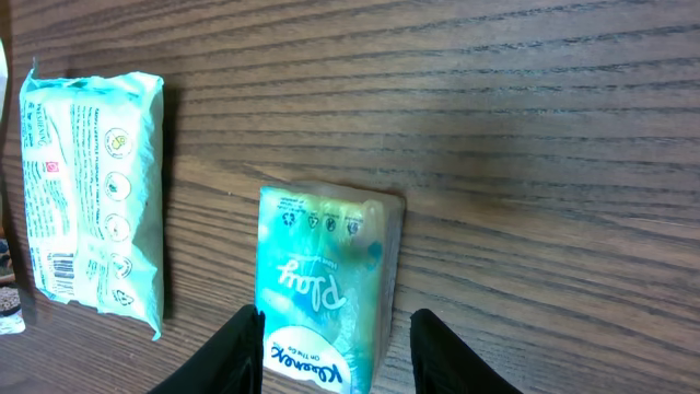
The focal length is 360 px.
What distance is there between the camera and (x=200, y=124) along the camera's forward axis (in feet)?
0.548

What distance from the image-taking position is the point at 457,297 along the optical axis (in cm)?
13.9

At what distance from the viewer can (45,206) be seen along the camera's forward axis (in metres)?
0.176

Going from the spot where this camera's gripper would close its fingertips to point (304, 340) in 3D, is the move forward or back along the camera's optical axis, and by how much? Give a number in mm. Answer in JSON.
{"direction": "forward", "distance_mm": 32}

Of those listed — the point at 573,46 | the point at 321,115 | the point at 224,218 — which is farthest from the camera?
the point at 224,218

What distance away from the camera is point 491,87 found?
4.97 inches

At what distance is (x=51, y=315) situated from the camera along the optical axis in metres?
0.220

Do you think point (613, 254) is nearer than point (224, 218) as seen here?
Yes

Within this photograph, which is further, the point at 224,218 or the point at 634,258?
the point at 224,218

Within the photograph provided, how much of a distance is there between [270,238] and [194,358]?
0.214 ft

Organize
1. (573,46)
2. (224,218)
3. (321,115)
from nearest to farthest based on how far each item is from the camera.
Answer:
(573,46)
(321,115)
(224,218)

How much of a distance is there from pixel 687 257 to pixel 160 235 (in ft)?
0.703

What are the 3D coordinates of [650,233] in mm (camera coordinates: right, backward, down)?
(101, -117, 13)

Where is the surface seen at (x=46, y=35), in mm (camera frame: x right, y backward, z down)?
(-164, -192, -87)

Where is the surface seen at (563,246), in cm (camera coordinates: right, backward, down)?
(7.7, -12.5, 1.8)

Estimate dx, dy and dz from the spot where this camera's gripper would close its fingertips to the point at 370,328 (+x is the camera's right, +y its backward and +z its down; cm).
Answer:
(0.8, -2.8, 1.1)

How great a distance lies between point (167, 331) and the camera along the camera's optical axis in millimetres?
190

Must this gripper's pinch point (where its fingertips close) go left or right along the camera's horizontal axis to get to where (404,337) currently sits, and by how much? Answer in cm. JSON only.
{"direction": "right", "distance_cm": 2.4}

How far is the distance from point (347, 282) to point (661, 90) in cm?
11.8

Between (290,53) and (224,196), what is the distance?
7.2 cm

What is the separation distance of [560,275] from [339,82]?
0.362ft

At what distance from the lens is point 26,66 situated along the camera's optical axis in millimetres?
199

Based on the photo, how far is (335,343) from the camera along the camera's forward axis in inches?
4.85

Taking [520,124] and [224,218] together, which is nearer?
[520,124]

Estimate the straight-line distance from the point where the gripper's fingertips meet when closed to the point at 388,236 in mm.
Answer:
38

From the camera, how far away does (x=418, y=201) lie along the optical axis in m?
0.139

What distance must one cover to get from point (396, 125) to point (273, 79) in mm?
57
